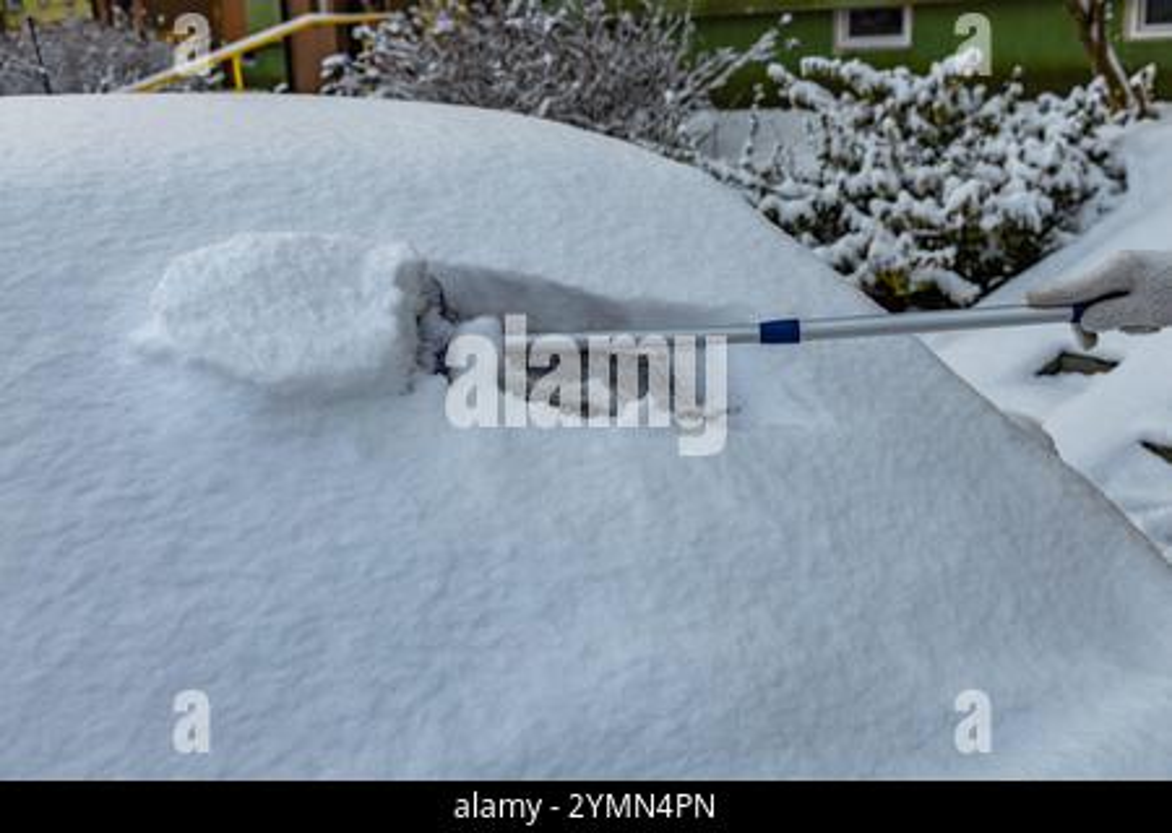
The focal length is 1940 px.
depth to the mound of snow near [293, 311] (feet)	9
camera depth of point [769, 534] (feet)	9
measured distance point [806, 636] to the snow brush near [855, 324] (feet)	2
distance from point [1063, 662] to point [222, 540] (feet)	4
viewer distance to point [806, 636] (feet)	9
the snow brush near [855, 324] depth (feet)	10
